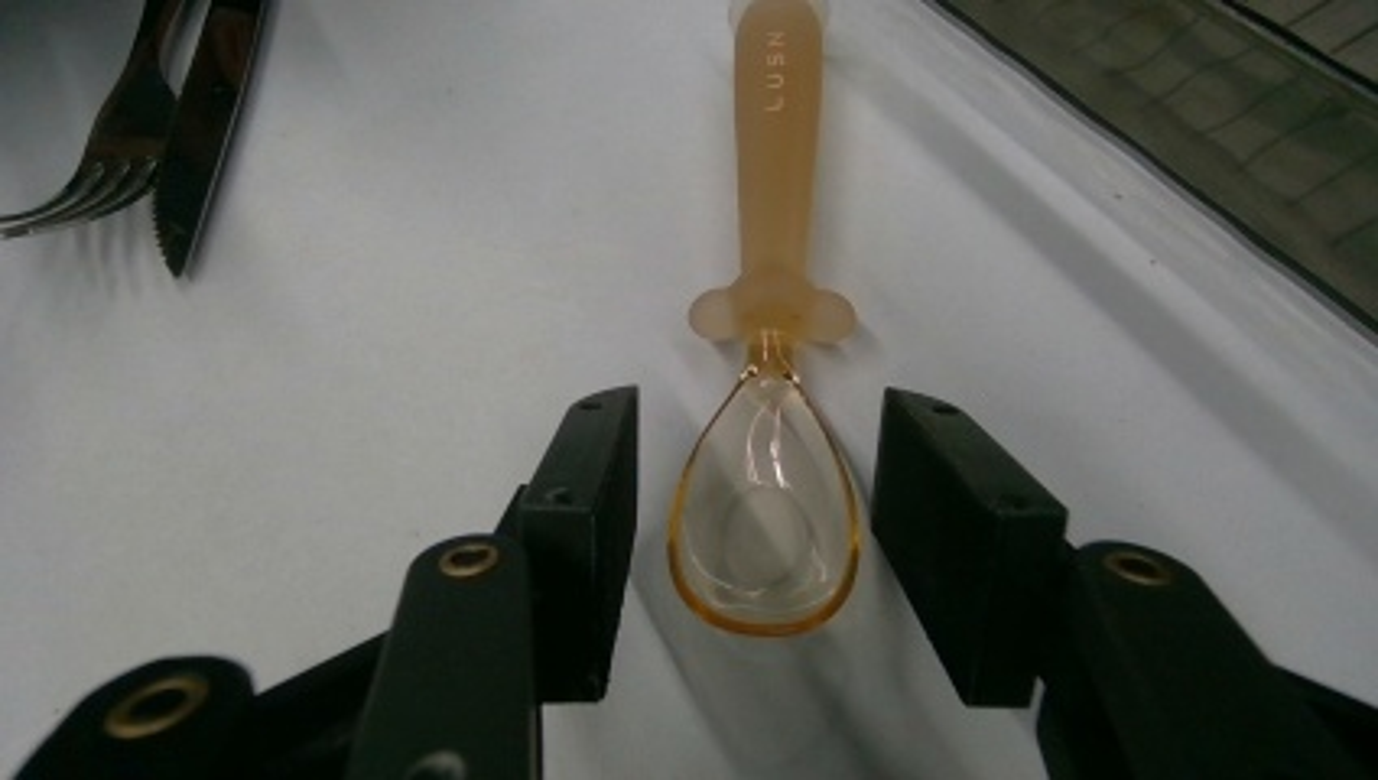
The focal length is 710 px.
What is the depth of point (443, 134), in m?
0.159
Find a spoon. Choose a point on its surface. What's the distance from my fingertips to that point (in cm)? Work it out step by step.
Where the fingertips would meet: at (744, 431), depth ≈ 11.2 cm
Spoon: at (762, 511), depth ≈ 11.3 cm
Ahead = object depth − fingertip depth = 11.3 − 11.2 = 0.1 cm
Right of the fingertips ≈ 0.3 cm
Down from the fingertips ≈ 1.3 cm
Straight-line distance = √(ahead² + right² + down²) = √(0.1² + 0.3² + 1.3²) = 1.3 cm
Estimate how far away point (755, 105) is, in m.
0.138
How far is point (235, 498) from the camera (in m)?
0.125
